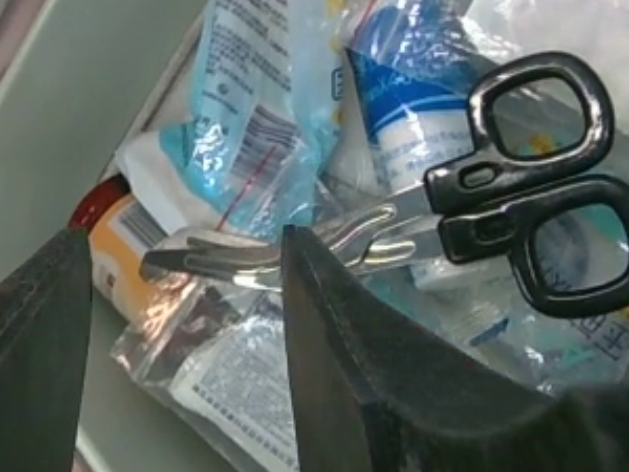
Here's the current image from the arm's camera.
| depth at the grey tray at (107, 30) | 28.7 centimeters |
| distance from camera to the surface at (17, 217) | 29.1 centimeters |
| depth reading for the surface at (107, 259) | 27.2 centimeters |
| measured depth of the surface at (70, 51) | 28.2 centimeters |
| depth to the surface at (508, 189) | 18.6 centimeters |
